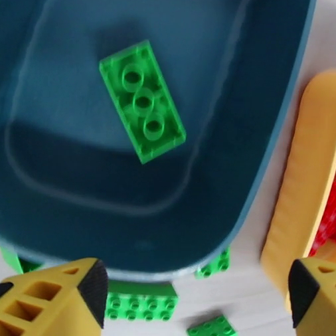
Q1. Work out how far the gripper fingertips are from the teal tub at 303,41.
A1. About 13.8 cm

